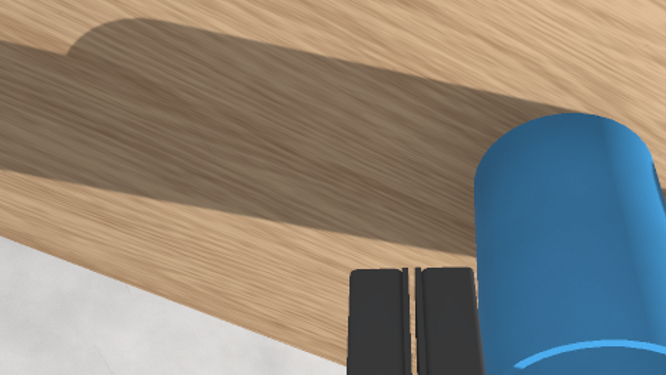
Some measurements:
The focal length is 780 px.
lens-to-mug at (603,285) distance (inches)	9.1
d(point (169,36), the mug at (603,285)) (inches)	6.9
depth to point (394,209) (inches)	13.3
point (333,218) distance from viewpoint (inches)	13.6
